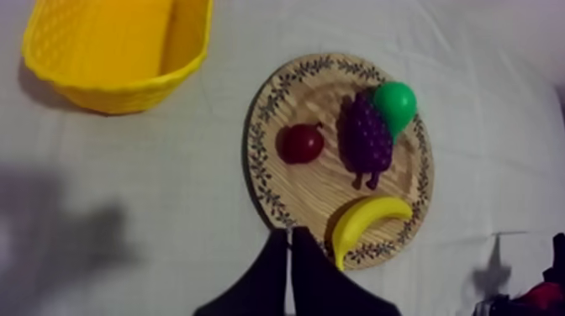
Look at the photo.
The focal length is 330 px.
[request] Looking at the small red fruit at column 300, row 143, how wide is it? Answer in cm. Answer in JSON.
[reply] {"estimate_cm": 5.5}
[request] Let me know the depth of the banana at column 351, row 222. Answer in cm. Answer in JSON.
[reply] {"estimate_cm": 40.9}
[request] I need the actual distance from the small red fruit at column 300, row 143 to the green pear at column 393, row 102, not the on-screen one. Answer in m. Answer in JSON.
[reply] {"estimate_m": 0.158}
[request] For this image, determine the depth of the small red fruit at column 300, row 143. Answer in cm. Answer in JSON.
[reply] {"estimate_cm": 39.6}
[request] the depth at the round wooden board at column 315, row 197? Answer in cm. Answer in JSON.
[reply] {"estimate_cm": 43.6}
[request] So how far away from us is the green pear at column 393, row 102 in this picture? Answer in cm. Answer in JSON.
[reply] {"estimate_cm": 44.4}
